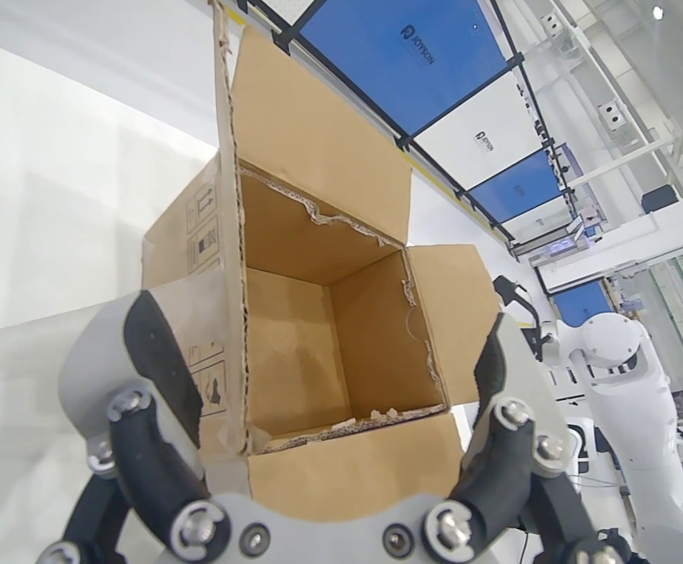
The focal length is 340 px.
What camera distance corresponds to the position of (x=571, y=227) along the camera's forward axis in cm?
543.8

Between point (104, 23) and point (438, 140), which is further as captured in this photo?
point (438, 140)

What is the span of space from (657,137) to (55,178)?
28.428ft

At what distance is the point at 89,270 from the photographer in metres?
0.312

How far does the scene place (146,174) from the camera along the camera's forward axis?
0.403m

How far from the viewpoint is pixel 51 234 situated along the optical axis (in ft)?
0.977

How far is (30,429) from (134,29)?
5.561 ft

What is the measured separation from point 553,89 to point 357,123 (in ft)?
23.053

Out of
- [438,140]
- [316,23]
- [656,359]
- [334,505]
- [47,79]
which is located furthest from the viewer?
[438,140]

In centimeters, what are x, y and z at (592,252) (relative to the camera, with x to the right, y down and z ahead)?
(460.2, -54.3, 634.0)

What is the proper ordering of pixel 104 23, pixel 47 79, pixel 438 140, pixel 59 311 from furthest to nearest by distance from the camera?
pixel 438 140, pixel 104 23, pixel 47 79, pixel 59 311

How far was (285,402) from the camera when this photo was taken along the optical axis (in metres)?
0.421

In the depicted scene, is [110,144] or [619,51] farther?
[619,51]

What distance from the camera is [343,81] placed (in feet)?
8.465

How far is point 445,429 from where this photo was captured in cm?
38.4

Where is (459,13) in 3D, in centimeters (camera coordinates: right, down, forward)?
(76.7, -175.3, 226.5)

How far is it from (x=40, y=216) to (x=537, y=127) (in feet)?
13.314

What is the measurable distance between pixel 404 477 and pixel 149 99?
1539 millimetres

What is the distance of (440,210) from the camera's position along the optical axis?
3610 millimetres

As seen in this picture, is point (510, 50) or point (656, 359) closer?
point (656, 359)

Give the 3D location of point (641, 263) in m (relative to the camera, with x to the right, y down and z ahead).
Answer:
(5.262, -0.336, 5.979)

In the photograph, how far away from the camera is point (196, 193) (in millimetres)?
291

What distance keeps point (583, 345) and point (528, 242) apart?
604.8 centimetres
